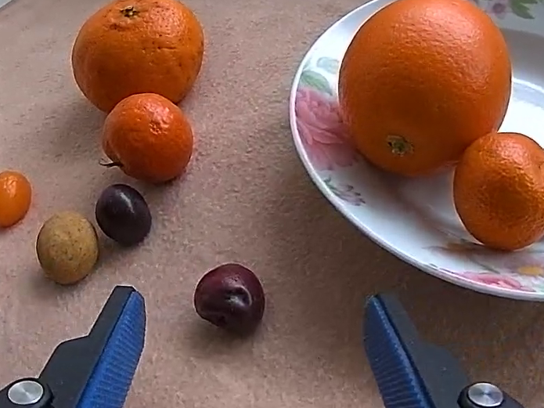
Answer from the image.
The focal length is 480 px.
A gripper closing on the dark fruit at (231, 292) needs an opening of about 24 mm.
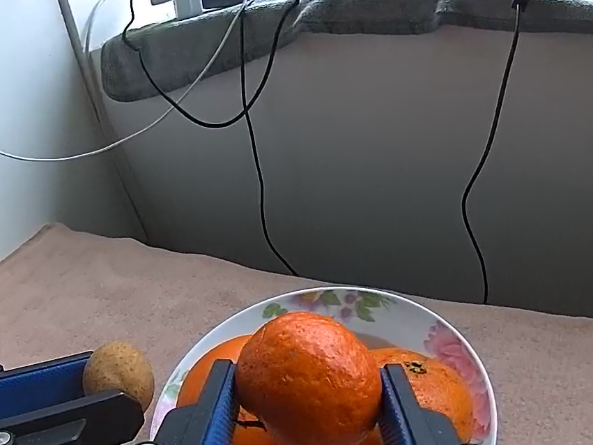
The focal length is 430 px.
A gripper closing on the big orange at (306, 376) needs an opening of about 38 mm.
